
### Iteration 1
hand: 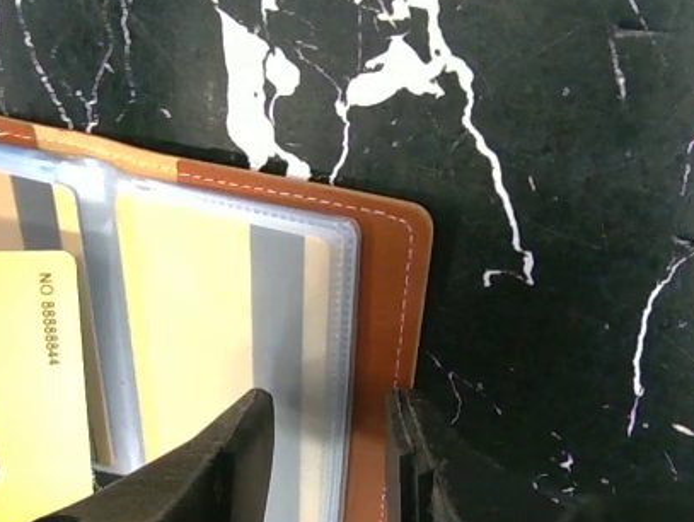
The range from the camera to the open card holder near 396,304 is 140 millimetres.

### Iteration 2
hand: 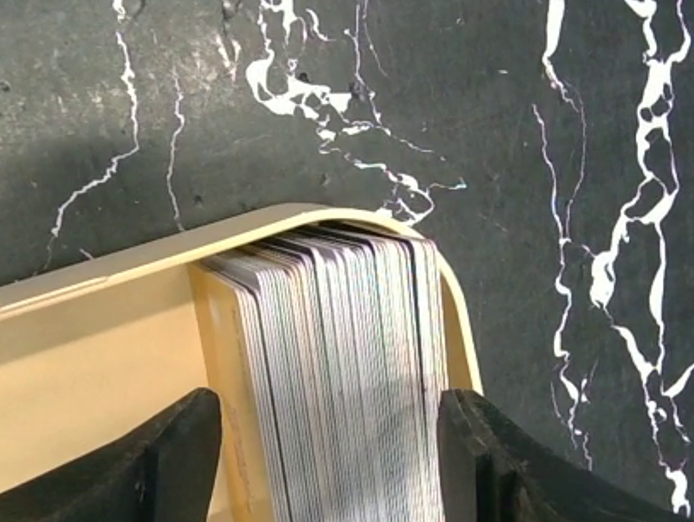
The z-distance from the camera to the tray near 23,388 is 181 millimetres.

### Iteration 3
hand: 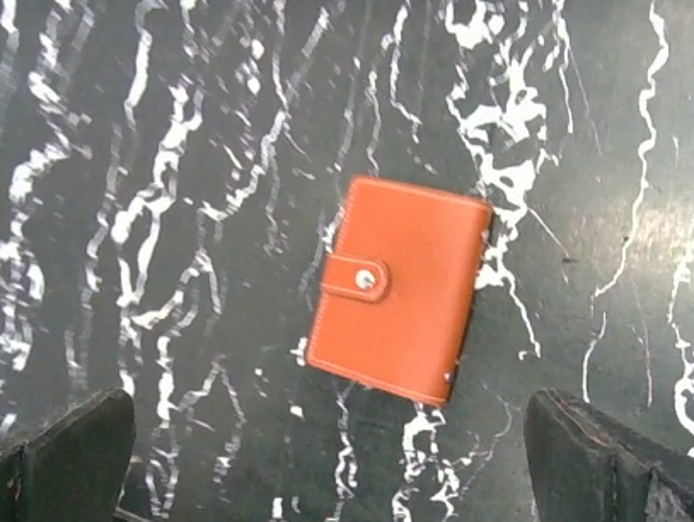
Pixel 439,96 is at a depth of 363 millimetres.
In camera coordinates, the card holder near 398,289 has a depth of 340 millimetres.
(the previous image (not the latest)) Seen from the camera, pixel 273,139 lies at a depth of 199 millimetres.
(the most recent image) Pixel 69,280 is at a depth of 472 millimetres.
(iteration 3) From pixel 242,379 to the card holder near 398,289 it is 120 millimetres.
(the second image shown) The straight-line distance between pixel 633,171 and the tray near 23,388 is 213 millimetres.
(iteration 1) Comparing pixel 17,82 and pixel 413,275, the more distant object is pixel 17,82.
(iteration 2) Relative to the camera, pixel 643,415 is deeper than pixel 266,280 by 121 millimetres.
